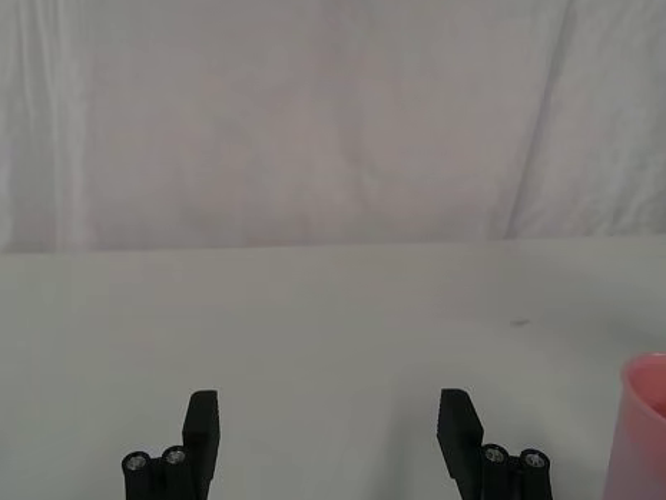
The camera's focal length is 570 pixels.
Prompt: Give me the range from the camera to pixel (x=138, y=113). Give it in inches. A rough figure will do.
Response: approx. 21 inches

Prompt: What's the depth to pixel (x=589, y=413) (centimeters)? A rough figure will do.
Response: approx. 39 centimeters

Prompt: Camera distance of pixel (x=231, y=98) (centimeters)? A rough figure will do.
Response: approx. 55 centimeters

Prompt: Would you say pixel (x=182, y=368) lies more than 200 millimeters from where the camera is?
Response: yes

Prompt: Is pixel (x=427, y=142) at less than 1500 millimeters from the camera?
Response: yes

